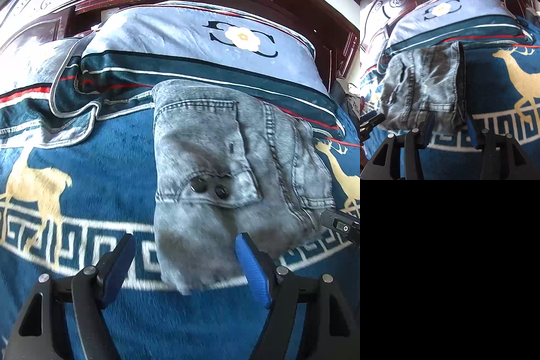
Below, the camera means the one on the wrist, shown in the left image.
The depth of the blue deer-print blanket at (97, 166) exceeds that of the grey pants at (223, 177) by fifty-three millimetres.
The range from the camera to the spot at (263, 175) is one hundred fifty-one millimetres.
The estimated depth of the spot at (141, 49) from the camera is two hundred fifty-nine millimetres.
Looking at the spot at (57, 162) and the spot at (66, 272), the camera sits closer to the spot at (66, 272).
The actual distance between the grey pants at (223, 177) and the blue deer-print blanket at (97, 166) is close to one hundred fifty-four millimetres.
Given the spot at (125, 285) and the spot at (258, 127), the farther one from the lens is the spot at (258, 127).
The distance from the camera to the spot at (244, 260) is eighty-seven millimetres.
